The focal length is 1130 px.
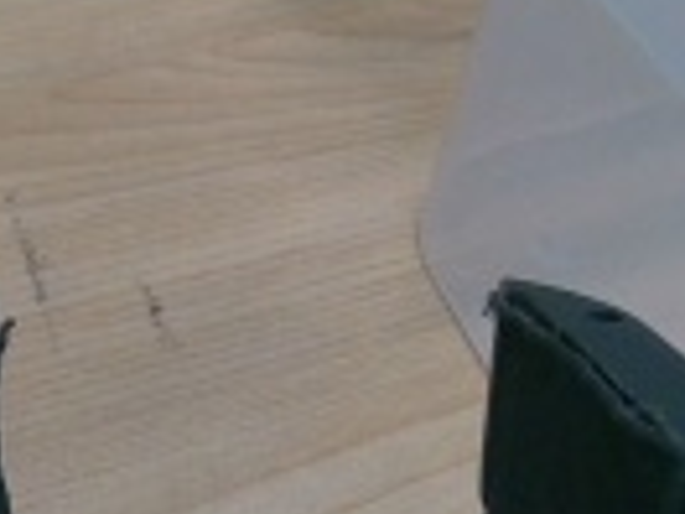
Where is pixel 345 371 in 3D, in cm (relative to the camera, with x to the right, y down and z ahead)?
(0.0, 2.2, 22.3)

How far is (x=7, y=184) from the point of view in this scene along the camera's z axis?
0.237 m

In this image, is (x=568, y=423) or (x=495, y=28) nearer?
(x=568, y=423)

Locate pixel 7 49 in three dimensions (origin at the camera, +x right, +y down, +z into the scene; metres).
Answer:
(-0.079, -0.049, 0.260)

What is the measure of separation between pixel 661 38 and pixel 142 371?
0.367ft

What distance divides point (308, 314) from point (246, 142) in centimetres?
4.6

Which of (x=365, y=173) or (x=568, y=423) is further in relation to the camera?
(x=365, y=173)

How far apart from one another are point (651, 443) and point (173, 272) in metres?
0.159

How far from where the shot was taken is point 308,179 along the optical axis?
0.250 metres

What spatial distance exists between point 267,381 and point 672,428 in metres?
0.142

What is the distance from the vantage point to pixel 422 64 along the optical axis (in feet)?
0.905

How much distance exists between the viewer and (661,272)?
0.177 m

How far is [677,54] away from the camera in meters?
0.150

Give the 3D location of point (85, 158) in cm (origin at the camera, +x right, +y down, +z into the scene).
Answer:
(-5.7, -2.2, 24.4)

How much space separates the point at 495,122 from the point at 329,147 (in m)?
0.060

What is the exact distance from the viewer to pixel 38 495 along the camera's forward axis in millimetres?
197

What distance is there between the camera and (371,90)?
0.882 feet

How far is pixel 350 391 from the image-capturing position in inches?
8.67

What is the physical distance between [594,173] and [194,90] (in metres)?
0.108

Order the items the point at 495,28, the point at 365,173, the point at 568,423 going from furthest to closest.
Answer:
the point at 365,173 > the point at 495,28 > the point at 568,423

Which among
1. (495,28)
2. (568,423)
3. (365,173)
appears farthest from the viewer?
(365,173)

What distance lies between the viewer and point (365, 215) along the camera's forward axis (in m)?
0.247
